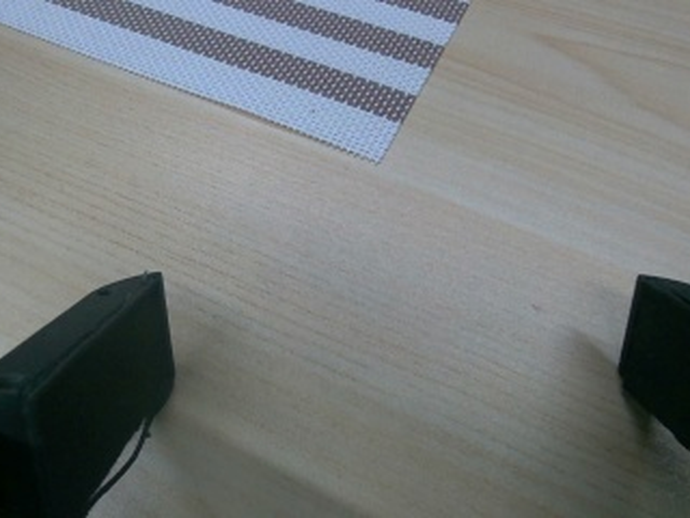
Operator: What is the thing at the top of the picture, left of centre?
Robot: It looks like a woven placemat with white and brown stripes.
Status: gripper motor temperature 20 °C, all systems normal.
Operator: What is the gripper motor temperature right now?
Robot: It's 20 °C.
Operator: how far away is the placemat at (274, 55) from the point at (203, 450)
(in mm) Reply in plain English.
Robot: Roughly 109 millimeters.
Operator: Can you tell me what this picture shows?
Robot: A striped woven mat lies on a light wood-grain surface, with two dark gripper fingers at the lower left and right.
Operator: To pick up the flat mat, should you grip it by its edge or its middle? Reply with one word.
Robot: Edge
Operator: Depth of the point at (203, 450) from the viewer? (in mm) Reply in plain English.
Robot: I'd estimate 90 millimeters.
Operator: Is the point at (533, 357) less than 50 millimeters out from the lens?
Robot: No.
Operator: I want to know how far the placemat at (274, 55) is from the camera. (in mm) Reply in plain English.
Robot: Roughly 139 millimeters from the viewpoint.
